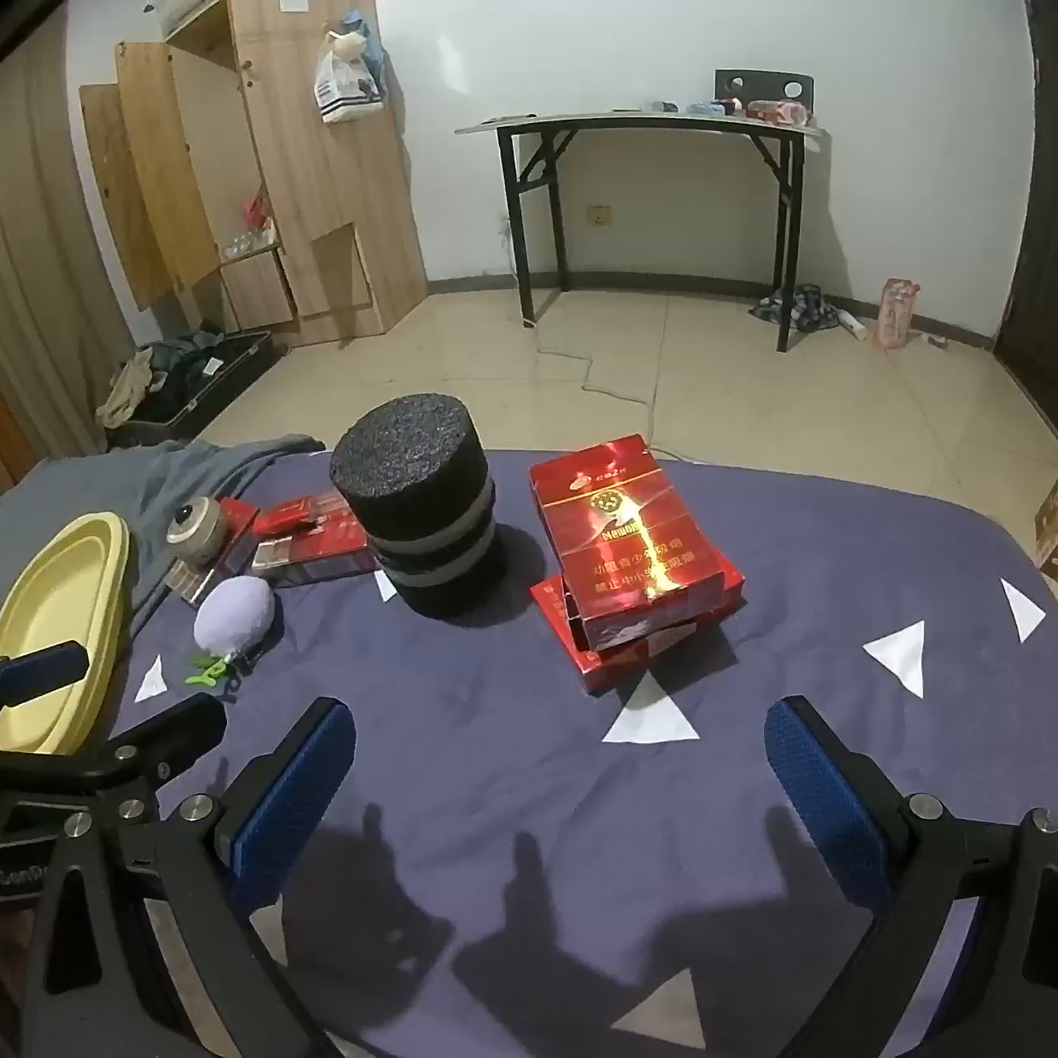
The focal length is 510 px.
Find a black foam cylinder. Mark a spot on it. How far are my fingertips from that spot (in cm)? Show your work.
Where the fingertips would meet: at (555, 691), depth: about 12.9 cm
Black foam cylinder: at (410, 468), depth: about 19.7 cm
Forward = object depth - fingertip depth = 19.7 - 12.9 = 6.8 cm
Right of the fingertips: about -5.7 cm
Down from the fingertips: about -7.0 cm
Straight-line distance = sqrt(forward^2 + right^2 + down^2) = sqrt(6.8^2 + (-5.7)^2 + (-7.0)^2) = 11.3 cm
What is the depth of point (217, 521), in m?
0.29
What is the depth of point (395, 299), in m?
1.65
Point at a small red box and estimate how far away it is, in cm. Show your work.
Pixel: (640, 567)
Edge pixels: (559, 560), (692, 517)
Span in the image = sqrt((692 - 559)^2 + (560 - 517)^2) = 140 px
Physical span: about 5.4 cm
Depth = focal length * physical span / span in the image = 510 * 5.4 / 140 = 19.7 cm
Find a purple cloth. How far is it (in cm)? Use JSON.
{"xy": [500, 880], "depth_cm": 17.7}
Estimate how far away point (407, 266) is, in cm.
166.2
